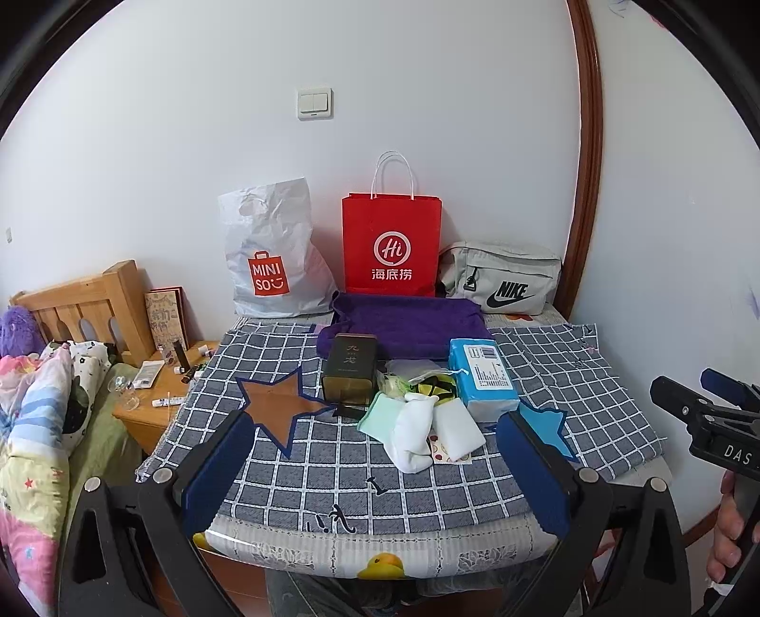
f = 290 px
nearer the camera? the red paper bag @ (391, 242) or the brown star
brown star
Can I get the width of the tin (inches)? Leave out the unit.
3.2
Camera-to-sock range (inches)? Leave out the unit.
14.1
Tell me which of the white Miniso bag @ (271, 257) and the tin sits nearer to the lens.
tin
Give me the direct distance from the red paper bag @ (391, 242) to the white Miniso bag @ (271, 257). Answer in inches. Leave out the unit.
10.7
